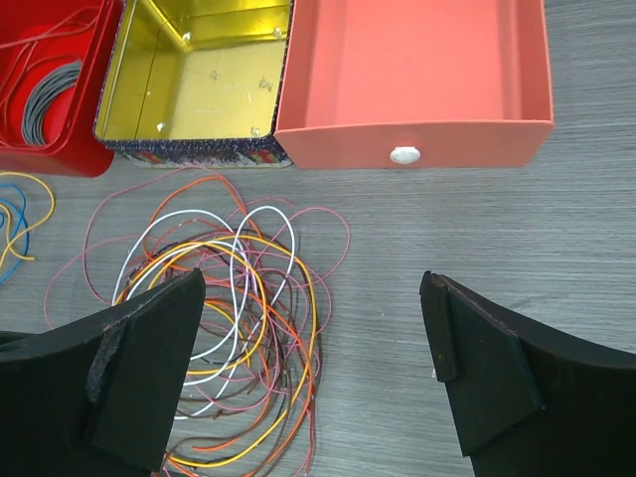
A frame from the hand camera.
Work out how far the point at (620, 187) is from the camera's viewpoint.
The distance from the camera to the point at (620, 187) is 27.8 cm.

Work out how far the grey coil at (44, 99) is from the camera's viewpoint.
The distance from the camera to the grey coil at (44, 99) is 41.7 cm.

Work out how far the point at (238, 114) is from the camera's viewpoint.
The distance from the camera to the point at (238, 114) is 36.1 cm.

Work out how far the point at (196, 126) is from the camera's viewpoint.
The distance from the camera to the point at (196, 126) is 36.9 cm.

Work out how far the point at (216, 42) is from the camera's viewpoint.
The distance from the camera to the point at (216, 42) is 39.0 cm.

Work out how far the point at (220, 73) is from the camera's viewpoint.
The distance from the camera to the point at (220, 73) is 37.9 cm.

